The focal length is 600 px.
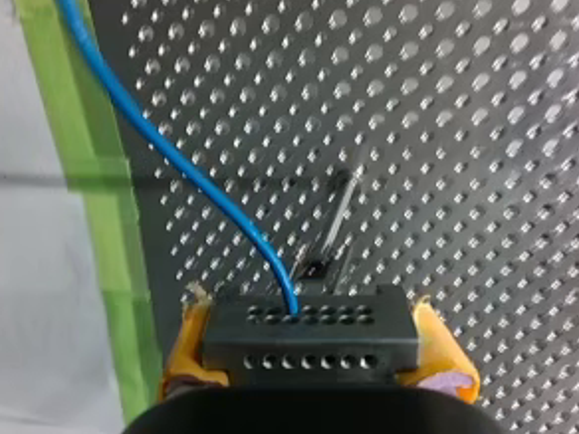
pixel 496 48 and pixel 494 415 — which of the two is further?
pixel 494 415

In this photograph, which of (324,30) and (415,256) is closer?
(324,30)

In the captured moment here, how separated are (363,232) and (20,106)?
24.9 cm

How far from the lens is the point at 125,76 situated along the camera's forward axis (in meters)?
0.390

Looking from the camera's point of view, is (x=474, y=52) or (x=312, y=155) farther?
(x=312, y=155)

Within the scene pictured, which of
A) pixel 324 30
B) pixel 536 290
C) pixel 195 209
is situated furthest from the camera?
pixel 195 209

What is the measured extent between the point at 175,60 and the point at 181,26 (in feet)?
0.068

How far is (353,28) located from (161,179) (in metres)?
0.163

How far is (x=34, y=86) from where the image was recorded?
40.8cm

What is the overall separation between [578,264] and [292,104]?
0.682ft

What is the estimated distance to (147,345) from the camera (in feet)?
1.561

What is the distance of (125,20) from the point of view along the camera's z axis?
37.7 cm

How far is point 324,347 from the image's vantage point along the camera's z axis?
0.367 feet

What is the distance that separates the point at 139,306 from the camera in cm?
46.2

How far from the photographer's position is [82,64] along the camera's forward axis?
394 millimetres

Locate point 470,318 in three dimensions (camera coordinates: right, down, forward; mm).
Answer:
(125, 70, 406)

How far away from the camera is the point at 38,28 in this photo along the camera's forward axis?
391mm

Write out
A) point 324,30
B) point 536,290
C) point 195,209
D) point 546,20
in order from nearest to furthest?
1. point 546,20
2. point 324,30
3. point 536,290
4. point 195,209

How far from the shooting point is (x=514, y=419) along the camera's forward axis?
42.6cm

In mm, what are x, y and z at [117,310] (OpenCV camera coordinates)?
(-134, 73, 468)

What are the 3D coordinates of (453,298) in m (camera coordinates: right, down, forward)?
(0.111, 0.055, 0.399)

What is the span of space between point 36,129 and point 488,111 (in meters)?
0.300
